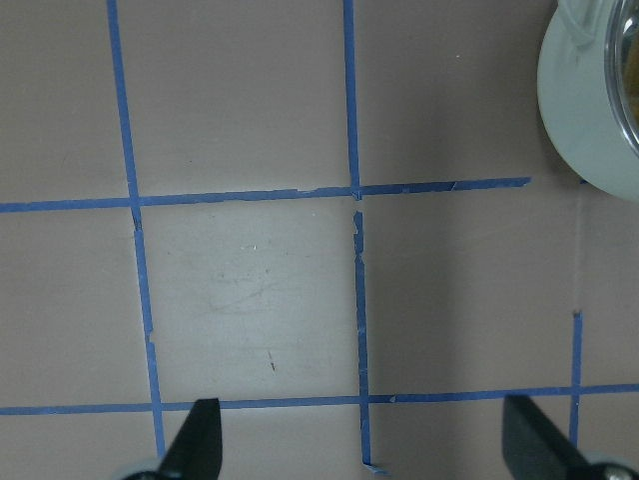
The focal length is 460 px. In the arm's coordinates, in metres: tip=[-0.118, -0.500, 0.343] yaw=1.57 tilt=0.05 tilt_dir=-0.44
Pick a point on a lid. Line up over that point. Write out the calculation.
Lid: pixel (624, 100)
Where the gripper would land: (340, 245)
Gap right in the picture ≈ 0.214 m
Gap up in the picture ≈ 0.131 m
Picture right, in the arm's axes = (cos(yaw), sin(yaw)) = (cos(1.57), sin(1.57)) = (0.001, 1.000)
Picture up, in the arm's axes = (-sin(yaw), cos(yaw)) = (-1.000, 0.001)
Move = gap right × picture right + gap up × picture up = 0.214 × (0.001, 1.000) + 0.131 × (-1.000, 0.001) = (-0.131, 0.214) m
Target = tip + move = (-0.118, -0.500) + (-0.131, 0.214) = (-0.249, -0.286) m
Distance to move = √((-0.131)² + 0.214²) = 0.251 m
Already lined up (within 0.02 m)? 0.251 ≥ 0.02, so no
